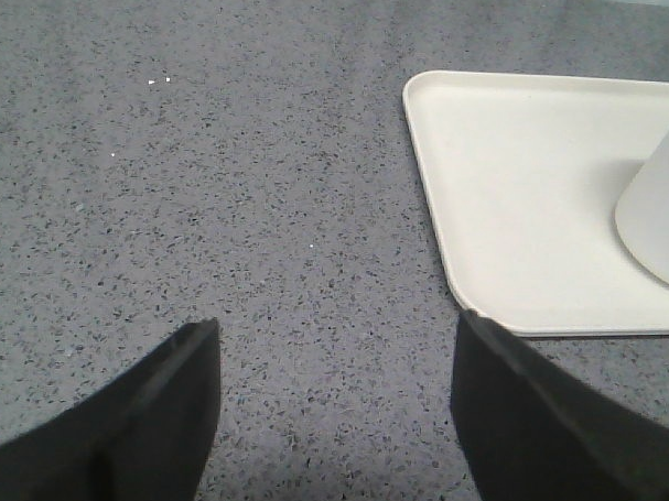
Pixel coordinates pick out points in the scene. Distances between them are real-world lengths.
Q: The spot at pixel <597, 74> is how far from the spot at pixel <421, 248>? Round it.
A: 26 cm
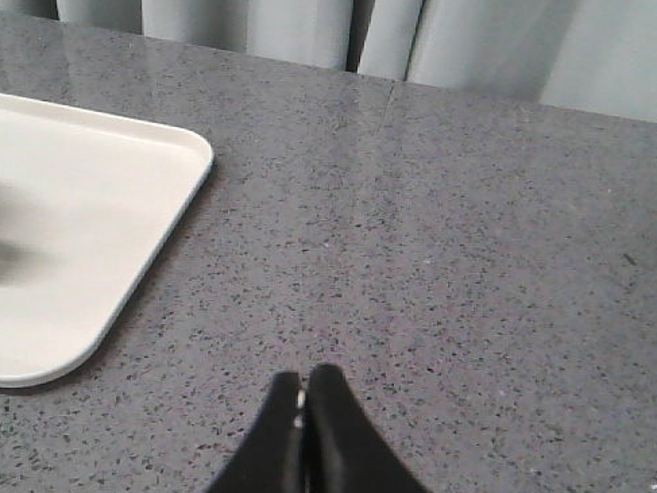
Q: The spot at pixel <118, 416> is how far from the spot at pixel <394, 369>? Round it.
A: 13 cm
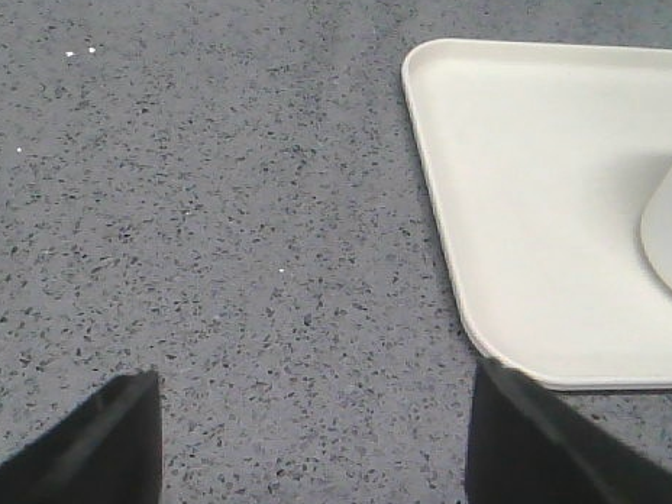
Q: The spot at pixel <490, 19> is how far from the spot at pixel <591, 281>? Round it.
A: 20 cm
